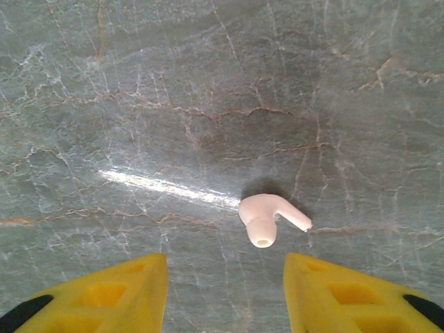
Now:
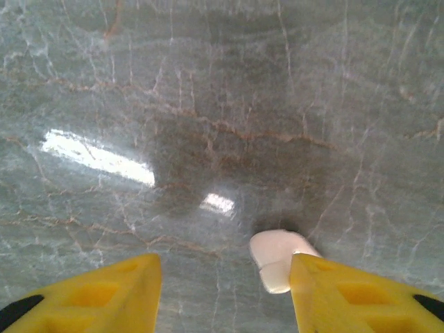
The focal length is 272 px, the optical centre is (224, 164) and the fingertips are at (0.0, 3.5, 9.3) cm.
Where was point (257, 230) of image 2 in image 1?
[243, 198]
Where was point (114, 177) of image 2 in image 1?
[123, 168]
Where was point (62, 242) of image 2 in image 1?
[95, 229]
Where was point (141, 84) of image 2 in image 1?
[127, 90]
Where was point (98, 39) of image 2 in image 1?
[91, 62]
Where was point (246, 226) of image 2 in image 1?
[234, 196]
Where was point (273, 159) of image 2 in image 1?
[241, 132]
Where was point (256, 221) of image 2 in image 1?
[241, 190]
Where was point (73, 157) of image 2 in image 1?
[91, 157]
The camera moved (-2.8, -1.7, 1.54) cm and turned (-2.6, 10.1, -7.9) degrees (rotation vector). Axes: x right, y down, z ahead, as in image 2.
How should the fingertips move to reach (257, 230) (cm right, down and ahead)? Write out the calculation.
Match in image 1: (243, 198)
Lens distortion: small
Without the rotation = (243, 198) rotated by (2.6, -10.1, 7.9) degrees = (191, 185)
Shift in x = 191 - 257 = -66 px
Pixels from centre = 191 - 224 = -33 px
Depth = (focal length × move right - pixels from centre × move ahead) / shift = (272 × (-2.8) - (-33) × 1.54) / (-66) = (-761.6 - (-50.82)) / (-66) = -710.78 / (-66) = 10.8 cm
Right of the camera = (x - centre x) × depth / focal length = (257 - 224) × 10.8 / 272 = 1.3 cm
Down from the camera = (y - centre y) × depth / focal length = (230 - 164) × 10.8 / 272 = 2.6 cm
Offset = (right, down, depth) - fingertips = (1.3, 2.6, 10.8) - (0.0, 3.5, 9.3) = (1.3, -0.9, 1.5) cm
Between the fingers? no
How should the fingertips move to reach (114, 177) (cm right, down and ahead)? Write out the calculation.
Match in image 1: (123, 168)
Lens distortion: small
Without the rotation = (123, 168) rotated by (2.6, -10.1, 7.9) degrees = (65, 137)
Shift in x = 65 - 114 = -49 px
Pixels from centre = 65 - 224 = -159 px
Depth = (focal length × move right - pixels from centre × move ahead) / shift = (272 × (-2.8) - (-159) × 1.54) / (-49) = (-761.6 - (-244.86)) / (-49) = -516.74 / (-49) = 10.5 cm
Right of the camera = (x - centre x) × depth / focal length = (114 - 224) × 10.5 / 272 = -4.2 cm
Down from the camera = (y - centre y) × depth / focal length = (177 - 164) × 10.5 / 272 = 0.5 cm
Offset = (right, down, depth) - fingertips = (-4.2, 0.5, 10.5) - (0.0, 3.5, 9.3) = (-4.2, -3.0, 1.2) cm
Between the fingers? no
